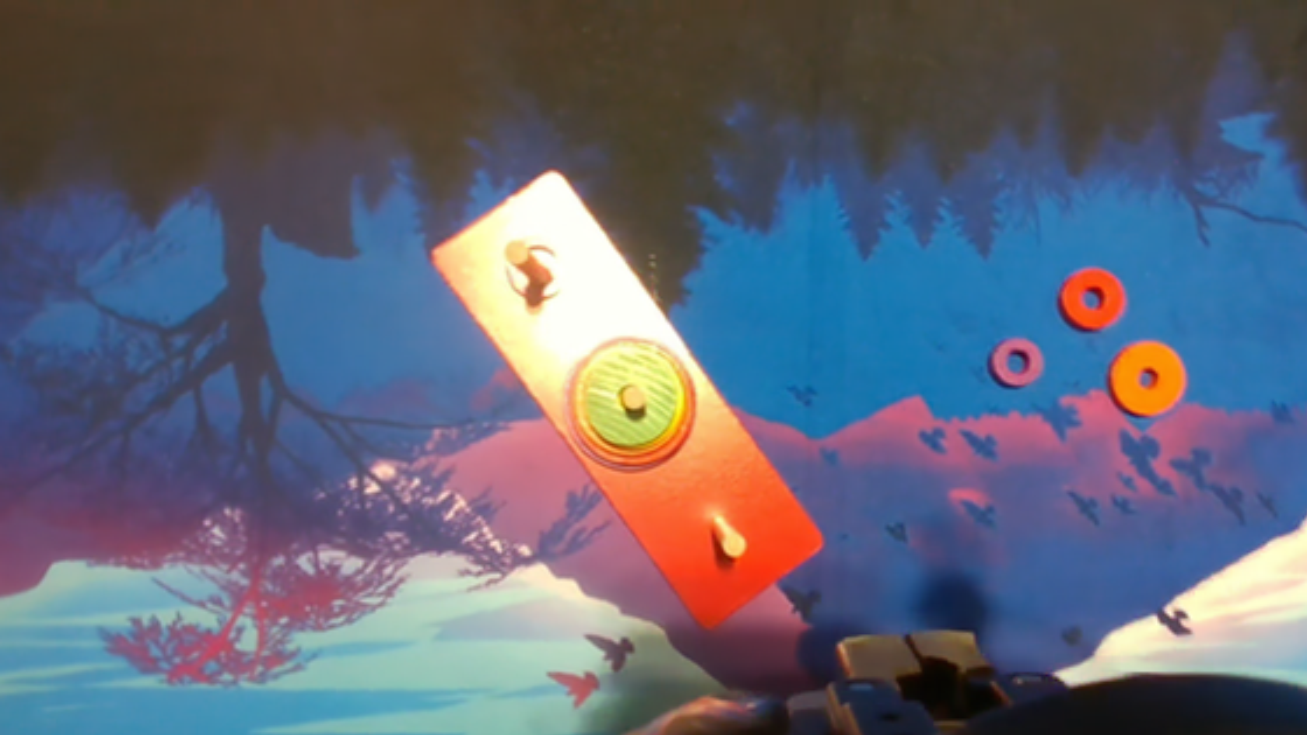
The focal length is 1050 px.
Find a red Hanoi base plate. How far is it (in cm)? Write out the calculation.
Location: (547, 283)
Edge pixels: (493, 213), (766, 586)
Size in the image = √((766 - 493)² + (586 - 213)²) = 462 px
True size ≈ 18.0 cm
Depth = focal length · true size / size in the image = 1050 · 18.0 / 462 = 40.9 cm
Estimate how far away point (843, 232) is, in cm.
42.3
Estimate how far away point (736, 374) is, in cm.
41.9
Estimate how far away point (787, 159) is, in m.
0.421
